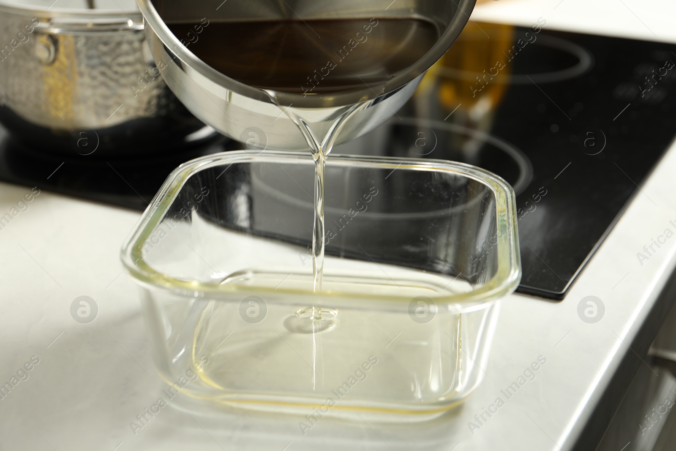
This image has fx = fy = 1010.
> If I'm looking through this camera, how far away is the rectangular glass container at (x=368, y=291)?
23.2 inches, roughly.
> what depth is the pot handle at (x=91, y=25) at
That's 24.8 inches.
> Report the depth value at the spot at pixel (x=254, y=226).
It's 24.7 inches away.
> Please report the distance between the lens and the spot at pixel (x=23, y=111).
Somewhere near 26.5 inches.
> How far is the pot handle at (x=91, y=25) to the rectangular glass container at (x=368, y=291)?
roughly 9.5 inches
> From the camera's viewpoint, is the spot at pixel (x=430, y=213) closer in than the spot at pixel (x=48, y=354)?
no
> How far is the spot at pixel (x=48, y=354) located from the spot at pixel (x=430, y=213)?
Somewhere around 9.3 inches.
